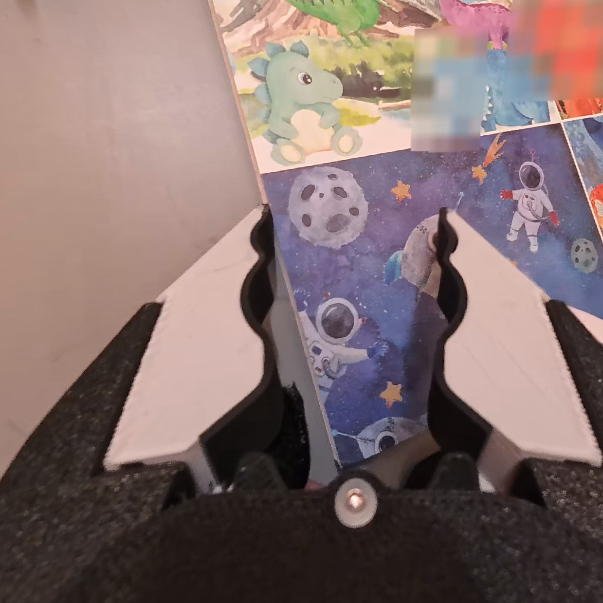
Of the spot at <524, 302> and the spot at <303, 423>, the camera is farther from the spot at <303, 423>.
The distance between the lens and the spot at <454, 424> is 73 millimeters.
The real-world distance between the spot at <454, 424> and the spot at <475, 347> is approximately 15 millimeters.
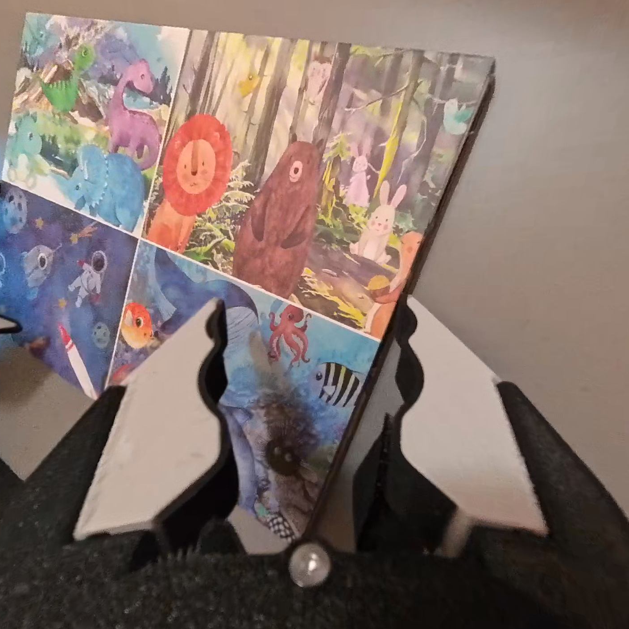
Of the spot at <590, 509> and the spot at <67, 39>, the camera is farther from the spot at <67, 39>.
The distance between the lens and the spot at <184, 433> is 75 millimeters.
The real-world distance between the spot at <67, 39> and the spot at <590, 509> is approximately 340 millimeters.
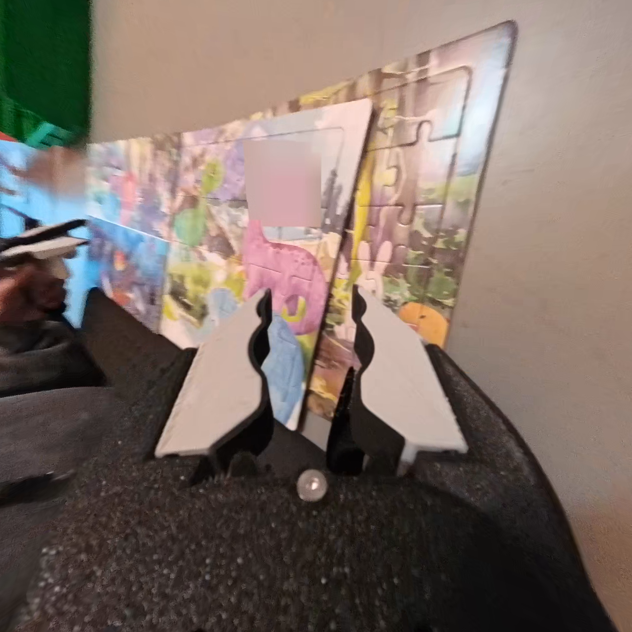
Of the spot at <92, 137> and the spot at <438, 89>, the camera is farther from the spot at <92, 137>.
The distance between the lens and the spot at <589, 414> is 106 millimeters.
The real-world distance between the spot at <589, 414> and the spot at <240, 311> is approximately 148 millimeters.
